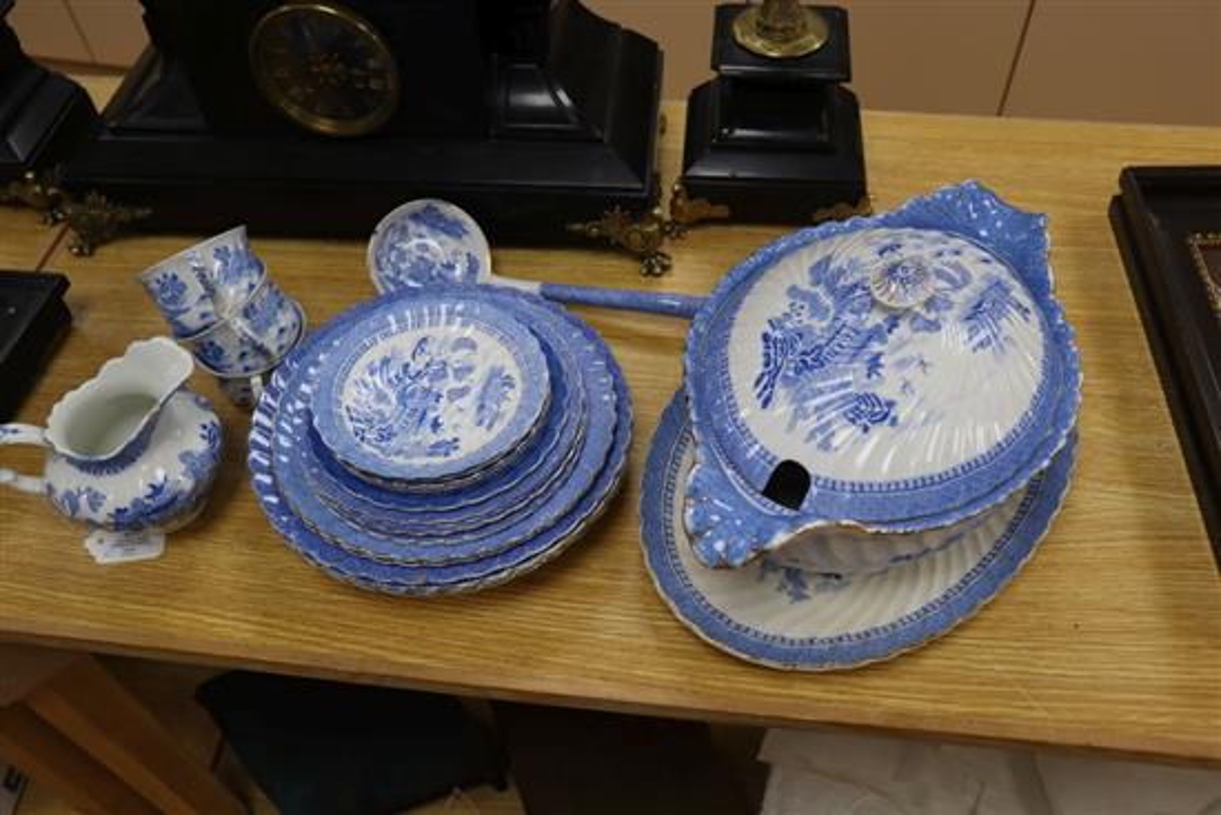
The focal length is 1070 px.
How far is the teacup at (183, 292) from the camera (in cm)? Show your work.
Edge pixels: (164, 258), (206, 329)
Physical span: about 5.9 cm
Span in the image = sqrt((206 - 164)^2 + (329 - 258)^2) = 82 px
Depth = focal length * physical span / span in the image = 1070 * 5.9 / 82 = 77.0 cm
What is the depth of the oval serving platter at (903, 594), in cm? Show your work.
Edge pixels: (641, 482), (1051, 526)
Physical span: about 25.7 cm
Span in the image = sqrt((1051 - 641)^2 + (526 - 482)^2) = 412 px
Depth = focal length * physical span / span in the image = 1070 * 25.7 / 412 = 66.7 cm
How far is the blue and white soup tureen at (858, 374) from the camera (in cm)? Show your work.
Edge pixels: (683, 374), (1080, 374)
Physical span: about 22.4 cm
Span in the image = 1080 - 683 = 397 px
Depth = focal length * physical span / span in the image = 1070 * 22.4 / 397 = 60.4 cm
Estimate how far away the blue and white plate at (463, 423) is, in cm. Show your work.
Edge pixels: (248, 440), (632, 440)
Physical span: about 24.6 cm
Span in the image = 632 - 248 = 384 px
Depth = focal length * physical span / span in the image = 1070 * 24.6 / 384 = 68.5 cm
